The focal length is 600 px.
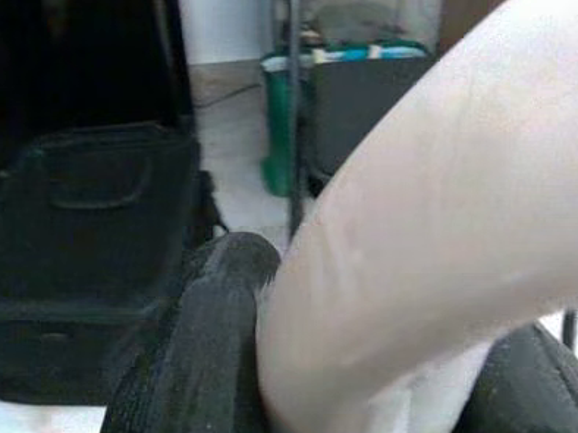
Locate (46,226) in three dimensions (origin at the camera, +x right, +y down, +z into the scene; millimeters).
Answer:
(-367, 15, 865)

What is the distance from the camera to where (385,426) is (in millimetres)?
59

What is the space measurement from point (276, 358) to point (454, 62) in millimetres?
35

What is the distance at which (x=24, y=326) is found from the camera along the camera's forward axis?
0.768 metres

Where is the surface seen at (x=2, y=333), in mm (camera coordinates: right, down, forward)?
(-396, 162, 777)

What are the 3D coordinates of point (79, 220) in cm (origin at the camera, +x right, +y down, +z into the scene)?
(-31.7, 0.7, 87.3)

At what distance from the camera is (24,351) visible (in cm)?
80.2

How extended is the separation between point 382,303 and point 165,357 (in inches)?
0.89

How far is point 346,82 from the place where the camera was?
86.4 centimetres

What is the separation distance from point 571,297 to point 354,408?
0.023 m

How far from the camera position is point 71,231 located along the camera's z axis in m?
0.857

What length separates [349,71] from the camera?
0.893 m

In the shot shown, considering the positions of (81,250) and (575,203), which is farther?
(81,250)

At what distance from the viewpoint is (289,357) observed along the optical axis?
59 millimetres

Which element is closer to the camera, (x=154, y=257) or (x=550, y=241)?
(x=550, y=241)

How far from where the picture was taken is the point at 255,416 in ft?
0.185

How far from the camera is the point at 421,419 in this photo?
0.197ft

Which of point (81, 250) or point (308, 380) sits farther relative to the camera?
point (81, 250)

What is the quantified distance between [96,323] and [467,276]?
773 millimetres

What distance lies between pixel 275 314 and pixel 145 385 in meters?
0.015
